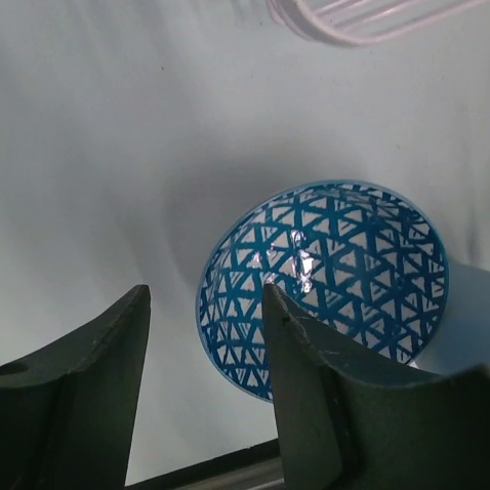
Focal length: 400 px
**Question:** Should the dish rack at pixel column 334, row 21 go down or up in the frame in order to reach the blue patterned bowl at pixel column 348, row 248?
**Answer:** Down.

**Question:** which direction should the gripper slide sideways so it gets closer to the blue patterned bowl at pixel column 348, row 248?
**Answer:** Right.

**Question:** is the robot's hand on the left or right of the dish rack at pixel column 334, row 21 in this shot?
**Answer:** Left.

